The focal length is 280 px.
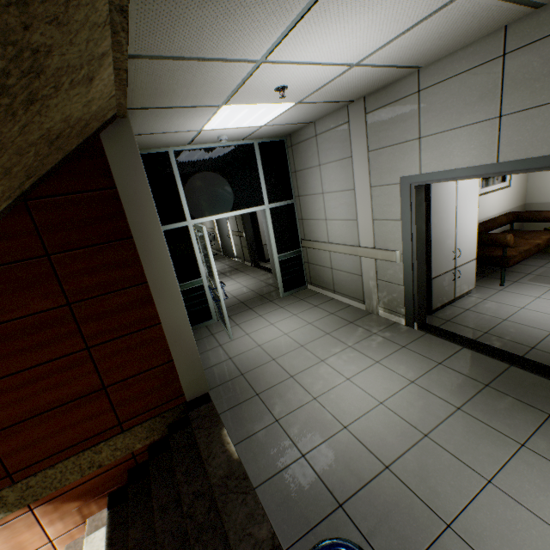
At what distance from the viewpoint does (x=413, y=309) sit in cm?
404

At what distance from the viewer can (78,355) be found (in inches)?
111

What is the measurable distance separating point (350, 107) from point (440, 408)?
13.0 feet

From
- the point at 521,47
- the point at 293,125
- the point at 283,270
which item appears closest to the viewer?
the point at 521,47

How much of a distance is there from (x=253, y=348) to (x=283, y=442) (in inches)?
71.7

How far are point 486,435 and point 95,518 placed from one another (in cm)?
420

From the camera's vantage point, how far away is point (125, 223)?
2.81 metres

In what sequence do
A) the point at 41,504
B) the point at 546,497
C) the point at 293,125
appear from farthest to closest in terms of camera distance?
the point at 293,125 > the point at 41,504 > the point at 546,497

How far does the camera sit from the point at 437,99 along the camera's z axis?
2.97 m

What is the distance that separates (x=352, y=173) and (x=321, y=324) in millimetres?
2515

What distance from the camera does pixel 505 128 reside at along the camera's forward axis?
255 centimetres

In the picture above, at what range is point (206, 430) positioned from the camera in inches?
116

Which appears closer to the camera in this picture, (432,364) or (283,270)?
(432,364)

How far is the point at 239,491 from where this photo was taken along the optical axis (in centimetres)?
229

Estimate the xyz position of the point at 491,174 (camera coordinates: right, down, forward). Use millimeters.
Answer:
(2144, -1002, 2729)

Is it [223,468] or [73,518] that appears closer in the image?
[223,468]

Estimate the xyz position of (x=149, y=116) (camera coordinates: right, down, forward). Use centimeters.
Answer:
(-134, -170, 296)

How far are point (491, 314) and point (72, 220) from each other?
5.49 m

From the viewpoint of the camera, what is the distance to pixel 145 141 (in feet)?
12.9

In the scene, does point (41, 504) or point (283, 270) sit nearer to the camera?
point (41, 504)

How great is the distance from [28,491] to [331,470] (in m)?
3.08

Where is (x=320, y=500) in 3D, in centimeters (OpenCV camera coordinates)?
(35, 174, 212)

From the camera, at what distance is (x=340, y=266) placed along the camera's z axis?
17.2 ft
